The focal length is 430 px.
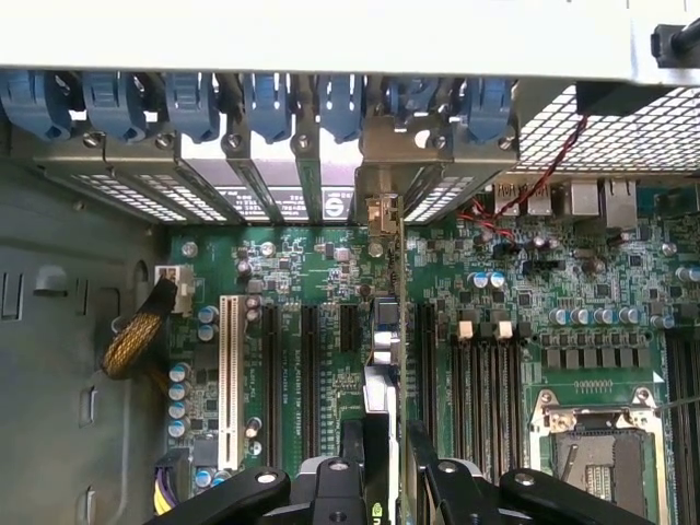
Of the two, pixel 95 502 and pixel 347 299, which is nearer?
pixel 95 502

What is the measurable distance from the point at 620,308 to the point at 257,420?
0.687 ft

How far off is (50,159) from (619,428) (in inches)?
11.24

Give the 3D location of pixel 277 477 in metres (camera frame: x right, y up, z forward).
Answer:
(-0.017, -0.050, 0.102)

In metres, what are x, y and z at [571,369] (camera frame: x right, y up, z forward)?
(0.121, -0.056, 0.233)

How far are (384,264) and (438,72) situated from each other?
0.504ft

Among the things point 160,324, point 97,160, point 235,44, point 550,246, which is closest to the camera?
point 235,44

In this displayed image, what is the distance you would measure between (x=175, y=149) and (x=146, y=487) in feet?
0.563

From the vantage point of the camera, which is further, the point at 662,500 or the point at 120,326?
the point at 662,500

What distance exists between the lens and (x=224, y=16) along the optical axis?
0.085 meters

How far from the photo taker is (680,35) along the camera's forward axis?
9.0cm

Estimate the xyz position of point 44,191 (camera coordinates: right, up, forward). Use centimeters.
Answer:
(-9.9, 2.5, 13.8)

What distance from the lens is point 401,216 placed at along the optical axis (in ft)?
0.573

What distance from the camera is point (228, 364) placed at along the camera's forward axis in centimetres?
22.0

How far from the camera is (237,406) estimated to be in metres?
0.219

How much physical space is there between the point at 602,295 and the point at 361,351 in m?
0.139

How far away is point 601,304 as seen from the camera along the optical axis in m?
0.240

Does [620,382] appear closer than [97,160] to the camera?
No

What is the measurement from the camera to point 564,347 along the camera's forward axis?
0.237 metres

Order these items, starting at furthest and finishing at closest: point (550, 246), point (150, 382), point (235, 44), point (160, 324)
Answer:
point (550, 246) > point (150, 382) > point (160, 324) > point (235, 44)

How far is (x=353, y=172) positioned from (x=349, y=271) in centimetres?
9.8

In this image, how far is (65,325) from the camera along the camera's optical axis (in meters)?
0.151

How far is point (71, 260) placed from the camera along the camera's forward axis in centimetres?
15.4
